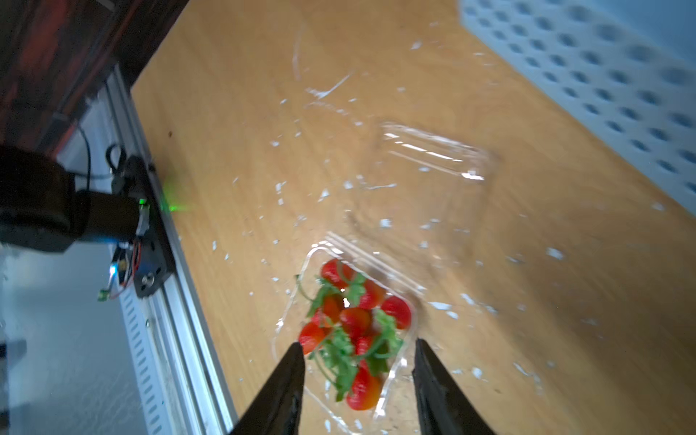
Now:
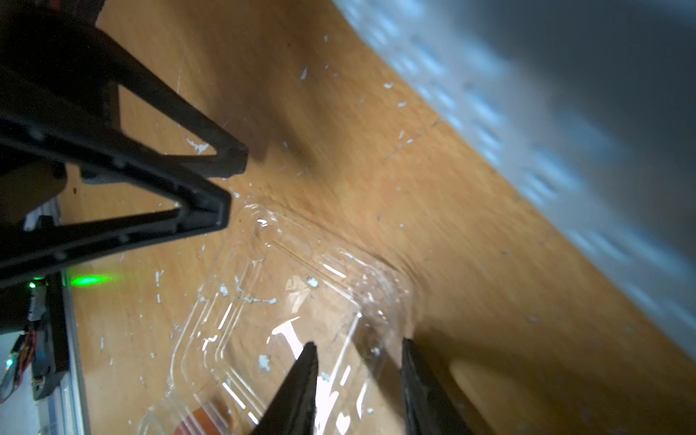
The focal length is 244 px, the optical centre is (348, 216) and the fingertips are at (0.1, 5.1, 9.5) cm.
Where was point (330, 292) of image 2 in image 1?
[438, 172]
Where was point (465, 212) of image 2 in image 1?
[526, 119]
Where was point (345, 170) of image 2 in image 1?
[448, 102]
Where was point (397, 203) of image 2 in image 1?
[484, 118]
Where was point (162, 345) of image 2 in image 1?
[286, 233]
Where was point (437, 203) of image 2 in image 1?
[510, 116]
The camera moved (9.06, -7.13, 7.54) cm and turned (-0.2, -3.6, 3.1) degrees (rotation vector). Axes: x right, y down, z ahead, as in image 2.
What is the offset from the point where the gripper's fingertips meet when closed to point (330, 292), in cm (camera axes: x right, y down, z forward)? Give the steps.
In image 1: (438, 172)
Lens distortion: small
Corrected for the turn = (438, 172) rotated by (0.2, 3.6, -3.1) degrees = (453, 165)
Shift in y = 165 - 292 = -127 px
Pixels from centre = 165 - 216 = -51 px
Depth = (focal length * move down - pixels from centre * move ahead) / shift = (244 * (-7.13) - (-51) * 7.54) / (-127) = (-1739.72 - (-384.54)) / (-127) = -1355.18 / (-127) = 10.7 cm
Right of the camera ~ -0.8 cm
Down from the camera ~ 3.1 cm
From the fingertips = (right, down, depth) - fingertips = (-0.8, 3.1, 10.7) - (0.1, 5.1, 9.5) = (-0.9, -2.0, 1.2) cm
Between the fingers? no
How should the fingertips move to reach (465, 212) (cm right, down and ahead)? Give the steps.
In image 1: (526, 119)
Lens distortion: small, but non-square pixels can throw off triangulation
Depth ~ 9.2 cm
Right of the camera = (x - centre x) * depth / focal length = (465 - 348) * 9.2 / 244 = 4.4 cm
Down from the camera = (y - centre y) * depth / focal length = (212 - 216) * 9.2 / 244 = -0.2 cm
From the fingertips = (right, down, depth) - fingertips = (4.4, -0.2, 9.2) - (0.1, 5.1, 9.5) = (4.3, -5.3, -0.3) cm
Between the fingers? no
